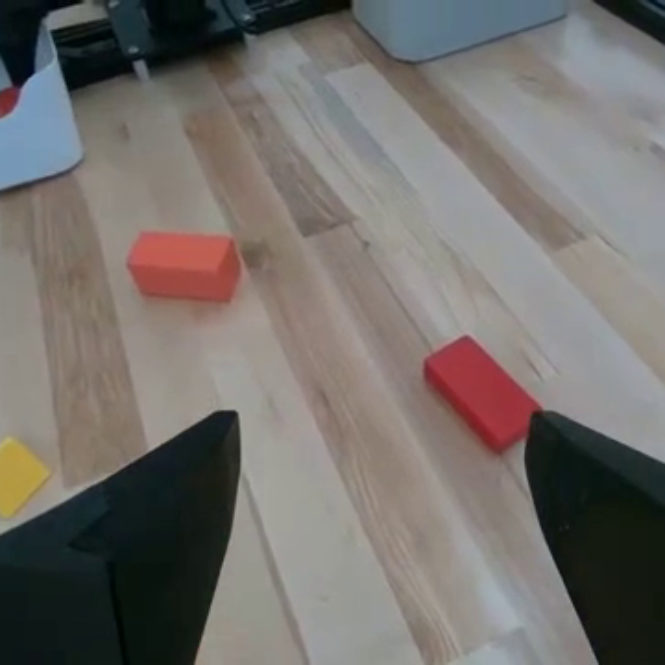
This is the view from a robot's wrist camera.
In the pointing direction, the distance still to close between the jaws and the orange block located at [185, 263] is 26 cm.
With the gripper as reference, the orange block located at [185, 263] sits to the left.
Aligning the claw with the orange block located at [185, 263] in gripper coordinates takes 10 cm to the left and 3 cm down.
